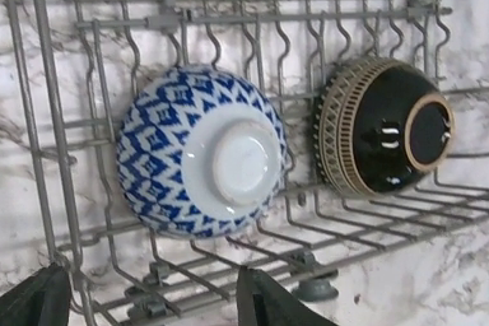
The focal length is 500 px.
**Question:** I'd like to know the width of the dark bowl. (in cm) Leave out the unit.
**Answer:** 9.6

